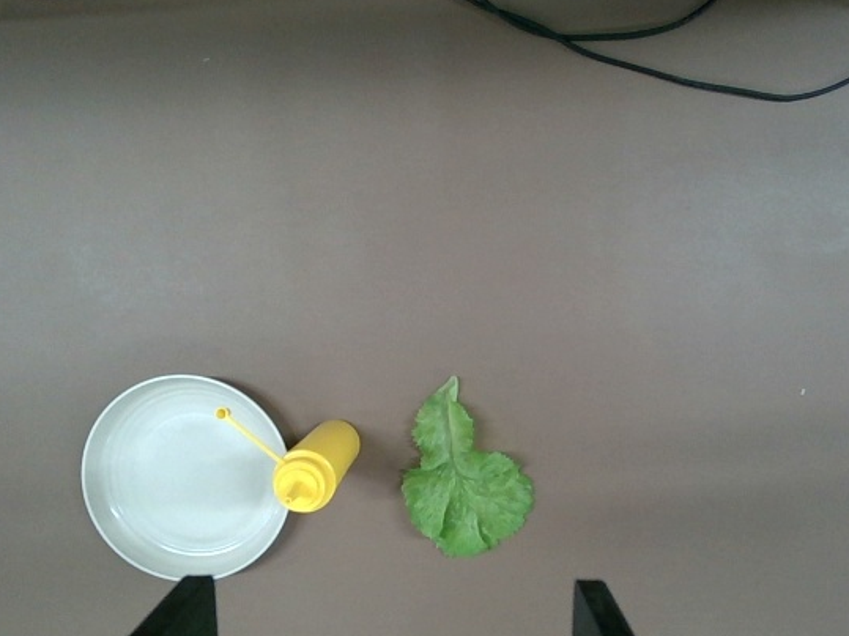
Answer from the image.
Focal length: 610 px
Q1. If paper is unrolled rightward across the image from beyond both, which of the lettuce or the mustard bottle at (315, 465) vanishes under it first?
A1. the mustard bottle

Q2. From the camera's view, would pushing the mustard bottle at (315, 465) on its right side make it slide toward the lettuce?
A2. no

